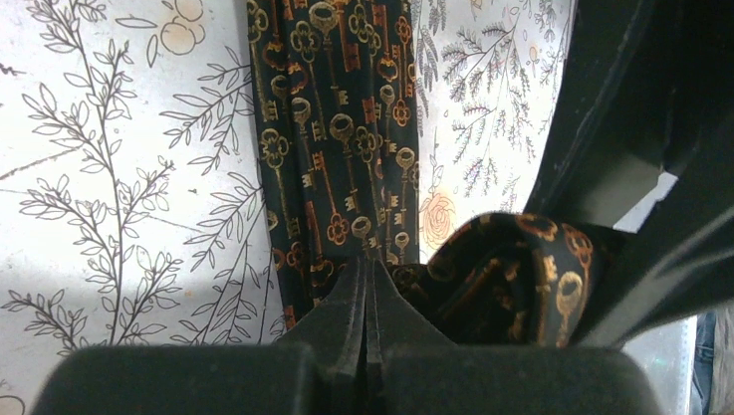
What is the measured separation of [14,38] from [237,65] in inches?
2.13

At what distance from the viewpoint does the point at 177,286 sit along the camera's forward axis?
0.123 m

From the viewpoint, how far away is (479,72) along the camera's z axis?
226 millimetres

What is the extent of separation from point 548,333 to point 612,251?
0.029 m

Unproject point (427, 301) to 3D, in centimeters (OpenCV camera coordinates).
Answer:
(1.7, 2.5, 11.6)

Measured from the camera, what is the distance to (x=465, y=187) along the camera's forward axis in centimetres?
21.9

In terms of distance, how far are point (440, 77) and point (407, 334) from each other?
0.500ft

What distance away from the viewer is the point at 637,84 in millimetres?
106

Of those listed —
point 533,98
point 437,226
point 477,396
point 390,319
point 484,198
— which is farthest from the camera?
point 533,98

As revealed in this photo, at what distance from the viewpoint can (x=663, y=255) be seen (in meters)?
0.091

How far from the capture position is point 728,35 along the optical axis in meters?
0.102

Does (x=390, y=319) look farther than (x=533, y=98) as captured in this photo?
No

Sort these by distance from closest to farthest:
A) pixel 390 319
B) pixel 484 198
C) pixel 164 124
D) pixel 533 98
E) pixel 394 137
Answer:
1. pixel 390 319
2. pixel 164 124
3. pixel 394 137
4. pixel 484 198
5. pixel 533 98

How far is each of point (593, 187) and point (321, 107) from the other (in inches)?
3.46

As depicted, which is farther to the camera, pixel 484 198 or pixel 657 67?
pixel 484 198

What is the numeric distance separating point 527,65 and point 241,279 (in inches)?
8.56

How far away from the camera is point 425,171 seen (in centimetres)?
19.7

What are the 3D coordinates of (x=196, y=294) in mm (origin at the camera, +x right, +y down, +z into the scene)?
(-50, 26, 127)

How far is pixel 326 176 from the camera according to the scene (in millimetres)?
148

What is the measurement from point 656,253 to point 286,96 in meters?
0.112

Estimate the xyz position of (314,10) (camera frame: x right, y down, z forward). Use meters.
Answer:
(-0.017, -0.065, 0.141)

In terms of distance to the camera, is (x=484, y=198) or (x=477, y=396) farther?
(x=484, y=198)

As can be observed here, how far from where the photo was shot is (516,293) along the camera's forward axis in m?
0.095
